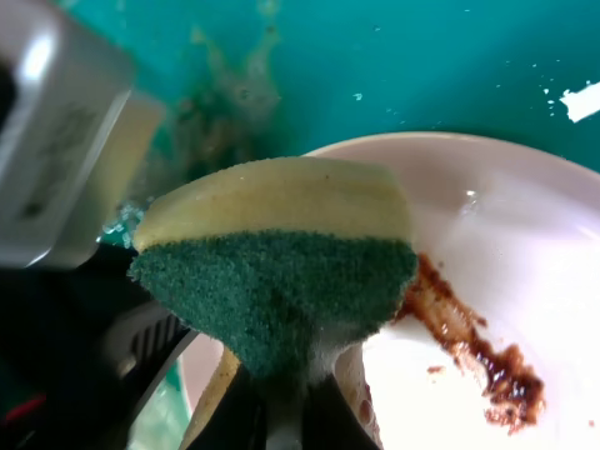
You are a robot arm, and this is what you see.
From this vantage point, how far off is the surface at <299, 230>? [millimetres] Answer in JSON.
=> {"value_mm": 72}
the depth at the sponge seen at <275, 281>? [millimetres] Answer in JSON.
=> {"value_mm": 70}
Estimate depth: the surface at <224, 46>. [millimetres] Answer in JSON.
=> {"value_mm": 162}
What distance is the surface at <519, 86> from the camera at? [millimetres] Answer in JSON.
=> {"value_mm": 122}
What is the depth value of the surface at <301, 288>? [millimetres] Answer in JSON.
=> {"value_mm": 71}
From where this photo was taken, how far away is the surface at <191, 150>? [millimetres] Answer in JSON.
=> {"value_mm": 177}
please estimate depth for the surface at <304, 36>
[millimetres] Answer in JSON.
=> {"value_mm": 147}
